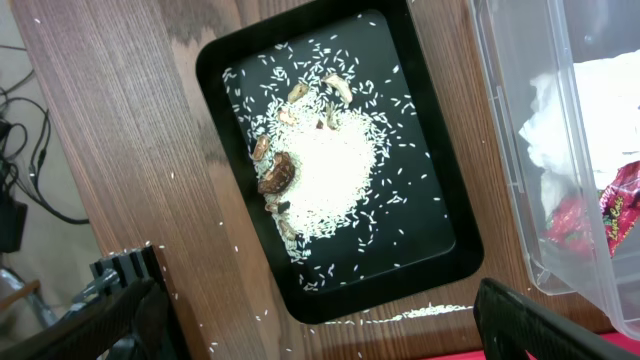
The remaining forward travel before the fingers are even with the black tray @ 425,235 is 196mm.
To line up with the black tray @ 425,235, the gripper must shift right.
